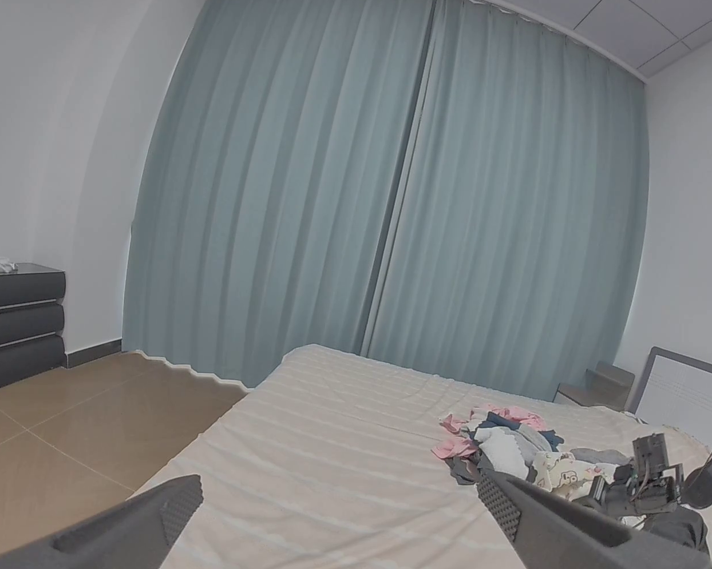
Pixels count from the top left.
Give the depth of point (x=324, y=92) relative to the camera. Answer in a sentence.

The camera is separated from point (x=324, y=92) by 1.61 m.

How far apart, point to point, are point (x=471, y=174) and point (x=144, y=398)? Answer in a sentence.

A string stretched from point (x=471, y=174) to point (x=144, y=398) would measure 2.14 m.

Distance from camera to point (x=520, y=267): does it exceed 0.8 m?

yes

